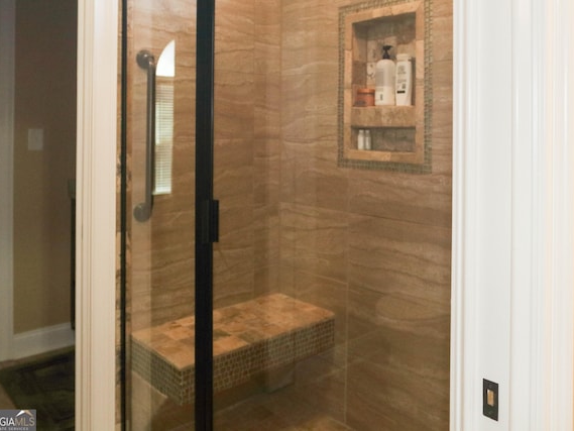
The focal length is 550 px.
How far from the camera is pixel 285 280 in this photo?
2137 mm

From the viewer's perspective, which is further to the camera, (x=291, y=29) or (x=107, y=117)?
(x=291, y=29)

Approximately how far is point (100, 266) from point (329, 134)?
961 millimetres

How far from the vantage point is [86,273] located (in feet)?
4.97

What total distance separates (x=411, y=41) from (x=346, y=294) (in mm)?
903

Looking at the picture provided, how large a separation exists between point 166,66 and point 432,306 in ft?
3.60

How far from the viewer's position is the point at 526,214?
693 millimetres

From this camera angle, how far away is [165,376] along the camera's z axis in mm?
1732

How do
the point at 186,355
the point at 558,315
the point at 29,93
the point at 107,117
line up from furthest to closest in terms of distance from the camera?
the point at 29,93, the point at 186,355, the point at 107,117, the point at 558,315

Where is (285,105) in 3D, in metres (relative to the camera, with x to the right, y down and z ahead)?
(0.00, -0.42, 2.12)

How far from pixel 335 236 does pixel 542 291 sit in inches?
54.1

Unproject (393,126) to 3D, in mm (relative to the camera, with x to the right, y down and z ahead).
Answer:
(347, -288, 1782)

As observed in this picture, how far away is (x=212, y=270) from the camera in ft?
5.89

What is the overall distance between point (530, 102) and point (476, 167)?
103 mm

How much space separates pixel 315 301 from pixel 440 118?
890 millimetres

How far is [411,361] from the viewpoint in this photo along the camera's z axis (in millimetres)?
1785

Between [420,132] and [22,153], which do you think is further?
[22,153]

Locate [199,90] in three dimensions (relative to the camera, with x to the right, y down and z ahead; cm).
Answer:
(-27, -39, 173)

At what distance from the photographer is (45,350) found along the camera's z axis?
3.08 metres

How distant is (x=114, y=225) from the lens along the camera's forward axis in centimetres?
154

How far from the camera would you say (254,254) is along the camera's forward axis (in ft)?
6.63

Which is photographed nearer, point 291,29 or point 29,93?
point 291,29

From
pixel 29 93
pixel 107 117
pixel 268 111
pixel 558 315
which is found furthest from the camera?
pixel 29 93
